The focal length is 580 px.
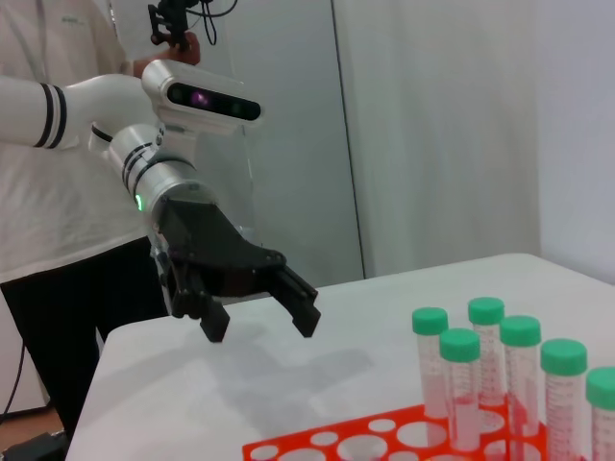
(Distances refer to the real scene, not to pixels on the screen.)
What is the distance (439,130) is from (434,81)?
0.107 metres

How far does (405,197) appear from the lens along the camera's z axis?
154.5 cm

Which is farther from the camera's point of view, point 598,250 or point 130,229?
point 130,229

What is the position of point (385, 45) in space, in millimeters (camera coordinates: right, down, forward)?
(190, -494, 1545)

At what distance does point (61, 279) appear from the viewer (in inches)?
47.15

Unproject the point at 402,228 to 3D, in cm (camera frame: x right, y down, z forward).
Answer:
(24.5, -1.2, 161.1)

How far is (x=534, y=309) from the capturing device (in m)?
0.694

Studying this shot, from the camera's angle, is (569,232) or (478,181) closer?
(569,232)

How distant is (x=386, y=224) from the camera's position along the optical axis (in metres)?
1.731

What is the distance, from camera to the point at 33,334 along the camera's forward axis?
48.30 inches

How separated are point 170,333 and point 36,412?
164.1 cm

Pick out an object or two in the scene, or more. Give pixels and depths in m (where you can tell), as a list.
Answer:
- white shirt [72,197]
- tubes [485,360]: 0.344 m

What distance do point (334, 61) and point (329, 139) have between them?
0.259 meters

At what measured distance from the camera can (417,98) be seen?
138.5 cm

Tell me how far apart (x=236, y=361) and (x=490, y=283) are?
0.372 meters

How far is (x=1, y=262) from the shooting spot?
1.133m

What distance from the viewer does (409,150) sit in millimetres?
1475
